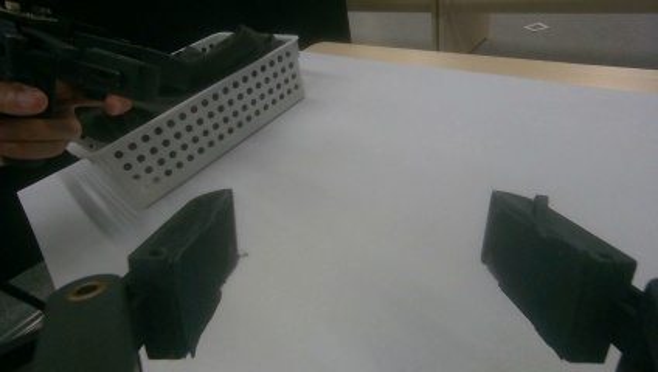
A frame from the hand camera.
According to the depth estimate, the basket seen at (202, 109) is 37.9 cm from the camera.
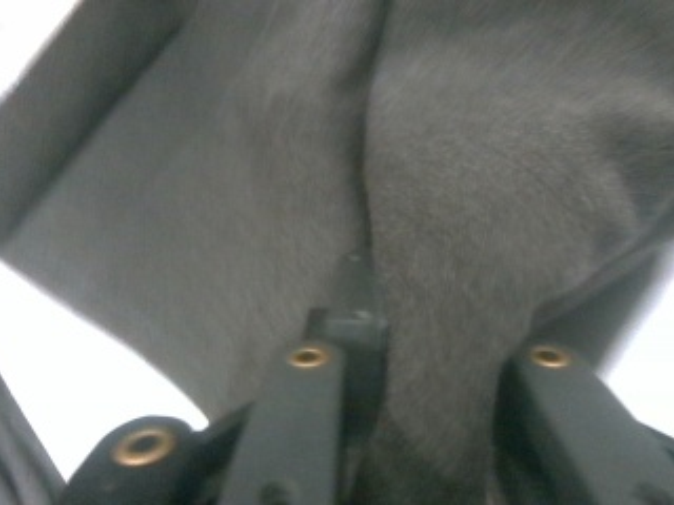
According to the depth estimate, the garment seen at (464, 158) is 9.3 cm from the camera.
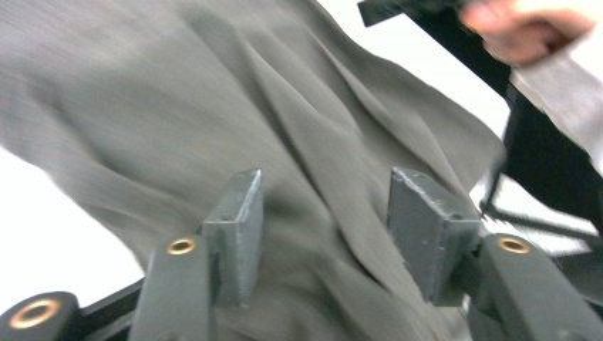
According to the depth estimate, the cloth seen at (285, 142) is 24.5 cm from the camera.
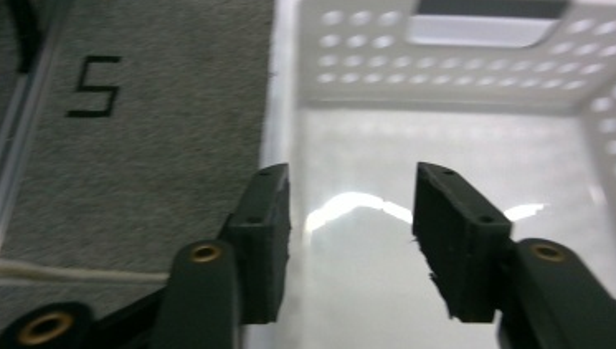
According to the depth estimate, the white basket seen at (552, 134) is 23.6 cm from the camera.
